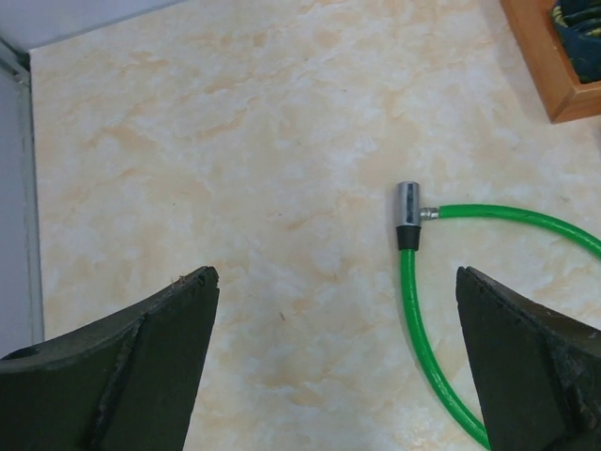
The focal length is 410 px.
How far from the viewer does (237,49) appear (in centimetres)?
44.9

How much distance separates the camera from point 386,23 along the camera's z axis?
0.43 meters

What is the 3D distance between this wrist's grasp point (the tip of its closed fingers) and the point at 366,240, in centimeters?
21.0

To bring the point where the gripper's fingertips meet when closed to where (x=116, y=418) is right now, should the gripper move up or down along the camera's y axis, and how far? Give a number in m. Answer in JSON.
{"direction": "down", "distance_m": 0.020}

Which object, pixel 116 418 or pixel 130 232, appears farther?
pixel 130 232

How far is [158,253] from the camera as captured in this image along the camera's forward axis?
0.39m

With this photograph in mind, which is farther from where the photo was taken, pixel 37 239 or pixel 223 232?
pixel 37 239

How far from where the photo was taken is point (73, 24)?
0.51 metres

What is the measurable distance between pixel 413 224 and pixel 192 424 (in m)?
0.24

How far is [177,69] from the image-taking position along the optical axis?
0.45 m

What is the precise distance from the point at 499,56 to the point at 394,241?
0.727 ft

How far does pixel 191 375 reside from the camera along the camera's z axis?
0.411ft

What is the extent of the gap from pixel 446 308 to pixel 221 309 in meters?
0.19

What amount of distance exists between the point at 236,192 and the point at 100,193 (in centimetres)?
13.9

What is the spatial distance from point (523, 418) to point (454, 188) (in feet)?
0.95

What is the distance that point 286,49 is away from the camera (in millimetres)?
437

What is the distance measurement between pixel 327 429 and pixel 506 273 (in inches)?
7.52

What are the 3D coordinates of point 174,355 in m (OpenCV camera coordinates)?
(-0.034, 0.035, 0.112)

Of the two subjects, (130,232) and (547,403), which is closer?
(547,403)

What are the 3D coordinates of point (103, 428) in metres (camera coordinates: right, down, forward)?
(-0.038, 0.039, 0.081)

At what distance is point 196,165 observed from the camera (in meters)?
0.41

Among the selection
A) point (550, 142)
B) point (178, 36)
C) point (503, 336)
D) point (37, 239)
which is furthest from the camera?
point (178, 36)

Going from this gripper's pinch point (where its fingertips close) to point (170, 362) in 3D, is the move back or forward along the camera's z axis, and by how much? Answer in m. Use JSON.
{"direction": "back", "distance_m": 0.039}

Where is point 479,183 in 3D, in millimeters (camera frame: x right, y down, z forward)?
(161, -37, 351)

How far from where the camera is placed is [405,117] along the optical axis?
38.5 cm

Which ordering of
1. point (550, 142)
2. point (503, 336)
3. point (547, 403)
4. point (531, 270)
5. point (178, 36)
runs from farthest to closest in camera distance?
point (178, 36), point (550, 142), point (531, 270), point (503, 336), point (547, 403)

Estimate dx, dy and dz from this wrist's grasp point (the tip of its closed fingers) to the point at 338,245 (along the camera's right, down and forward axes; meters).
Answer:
(0.021, -0.002, 0.208)
